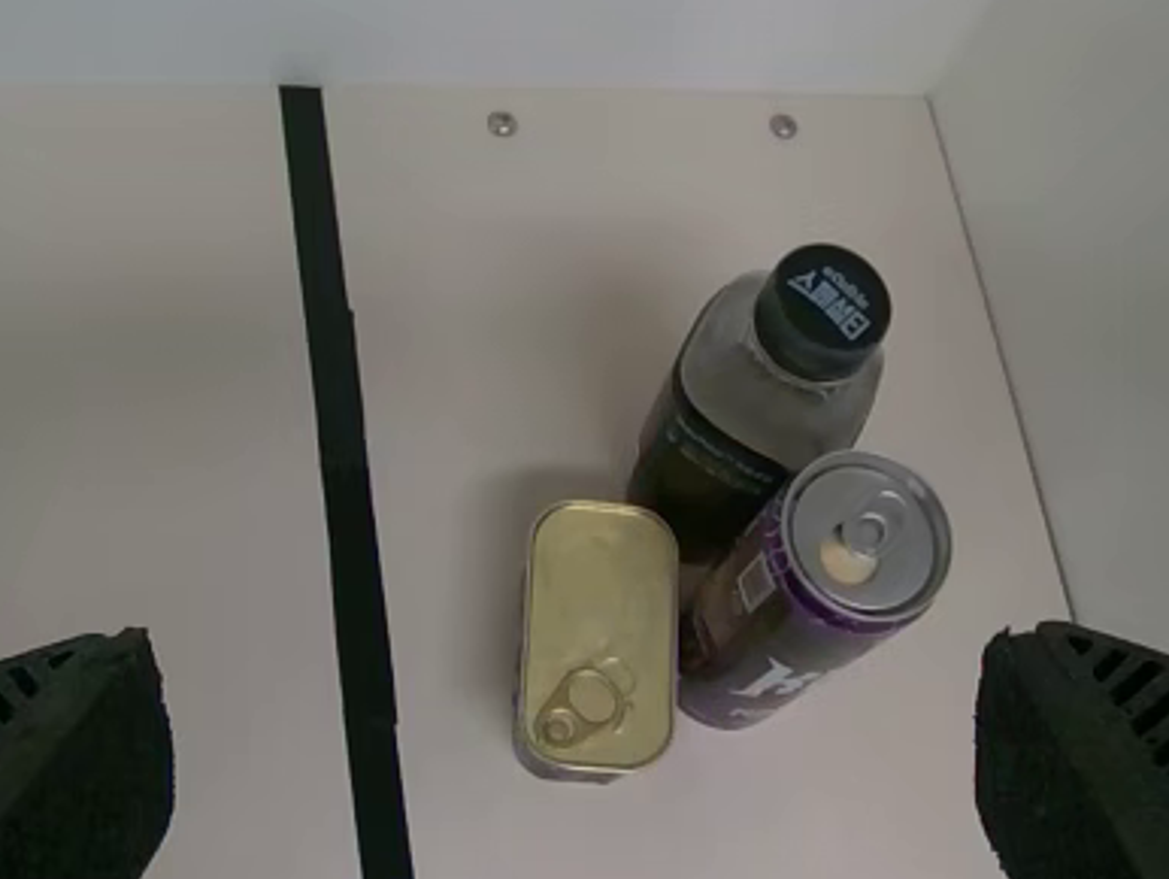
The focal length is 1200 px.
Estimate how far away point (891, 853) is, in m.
0.484
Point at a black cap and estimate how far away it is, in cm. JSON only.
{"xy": [822, 310], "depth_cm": 35.9}
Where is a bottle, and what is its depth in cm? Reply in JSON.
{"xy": [773, 380], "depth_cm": 37.9}
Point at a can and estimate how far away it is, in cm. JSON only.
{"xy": [843, 562], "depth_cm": 35.2}
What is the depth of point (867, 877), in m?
0.478
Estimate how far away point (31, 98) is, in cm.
50.0
